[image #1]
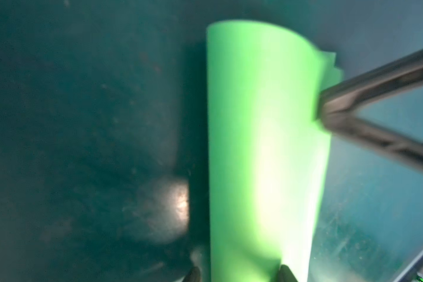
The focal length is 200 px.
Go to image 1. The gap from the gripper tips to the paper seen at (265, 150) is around 5.7 cm.
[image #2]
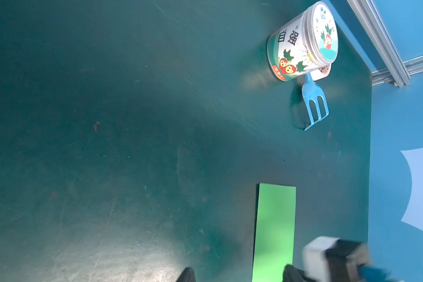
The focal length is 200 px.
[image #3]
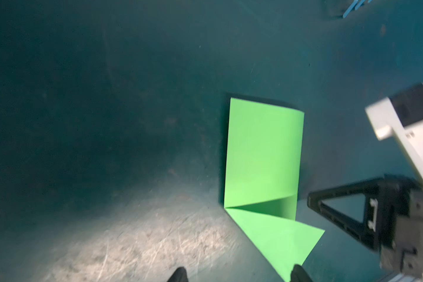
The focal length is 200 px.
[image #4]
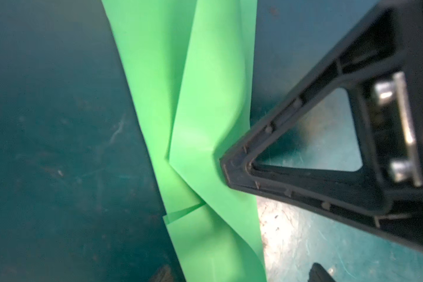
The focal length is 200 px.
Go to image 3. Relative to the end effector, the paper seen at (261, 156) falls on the right.
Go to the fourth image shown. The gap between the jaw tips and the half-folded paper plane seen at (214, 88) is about 8.1 cm.
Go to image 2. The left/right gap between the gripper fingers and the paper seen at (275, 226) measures 6.6 cm to the right.
